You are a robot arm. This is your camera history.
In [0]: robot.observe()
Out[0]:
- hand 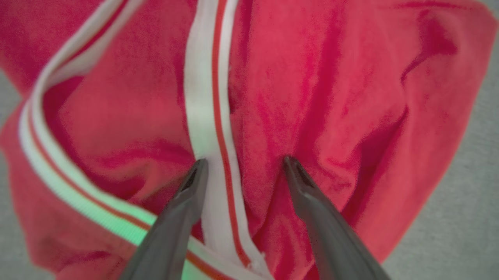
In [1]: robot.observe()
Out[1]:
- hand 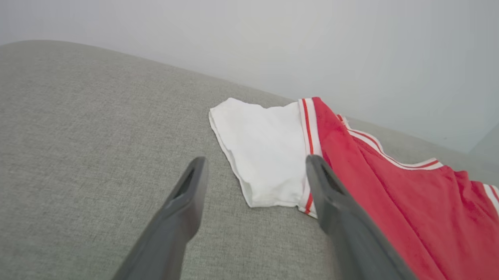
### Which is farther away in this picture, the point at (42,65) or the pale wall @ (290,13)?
pale wall @ (290,13)

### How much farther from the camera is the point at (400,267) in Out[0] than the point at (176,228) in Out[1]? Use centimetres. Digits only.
5.1

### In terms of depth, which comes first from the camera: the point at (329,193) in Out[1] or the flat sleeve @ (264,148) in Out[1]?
point at (329,193) in Out[1]

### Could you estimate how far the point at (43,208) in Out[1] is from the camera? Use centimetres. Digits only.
15.9

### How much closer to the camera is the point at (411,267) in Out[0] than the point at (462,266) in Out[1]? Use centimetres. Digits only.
5.7

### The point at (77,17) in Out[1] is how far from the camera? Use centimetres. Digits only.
43.3

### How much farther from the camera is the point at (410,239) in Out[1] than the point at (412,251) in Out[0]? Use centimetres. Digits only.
6.8

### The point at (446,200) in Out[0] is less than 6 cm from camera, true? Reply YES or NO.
NO

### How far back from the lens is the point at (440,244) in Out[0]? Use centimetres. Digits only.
13.1

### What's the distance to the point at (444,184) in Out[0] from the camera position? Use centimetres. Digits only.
13.4

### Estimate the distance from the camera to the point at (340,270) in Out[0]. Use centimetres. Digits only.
5.5

